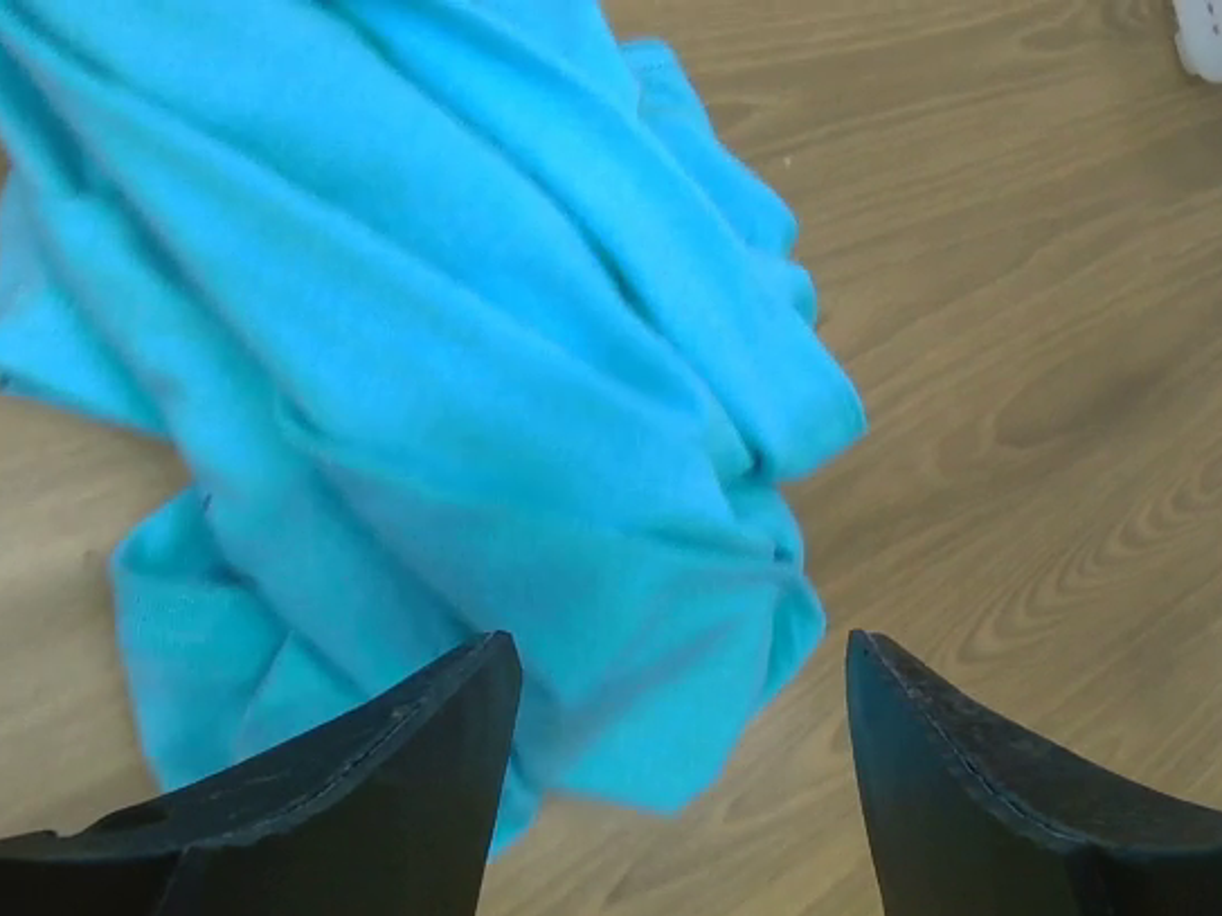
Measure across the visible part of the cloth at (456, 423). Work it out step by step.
True size ≈ 18.8 cm
Edges: (115, 423), (863, 423)
Size in the image = 863 − 115 = 748 px
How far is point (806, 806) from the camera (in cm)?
29.4
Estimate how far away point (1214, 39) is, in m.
0.40
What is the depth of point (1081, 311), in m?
0.37
